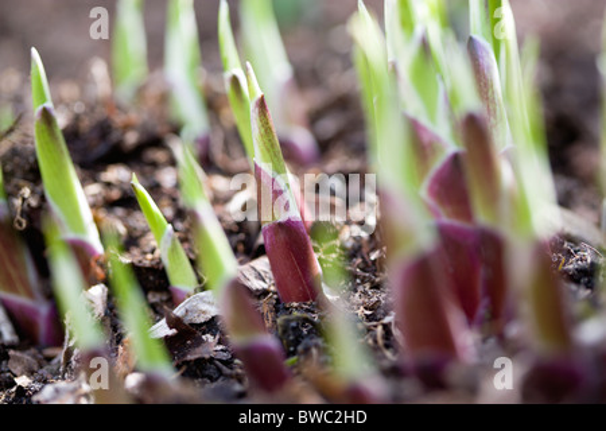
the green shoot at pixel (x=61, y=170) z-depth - 26.1 centimeters
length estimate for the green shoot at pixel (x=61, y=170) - 6.0 centimeters
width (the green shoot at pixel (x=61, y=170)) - 1.0 centimeters
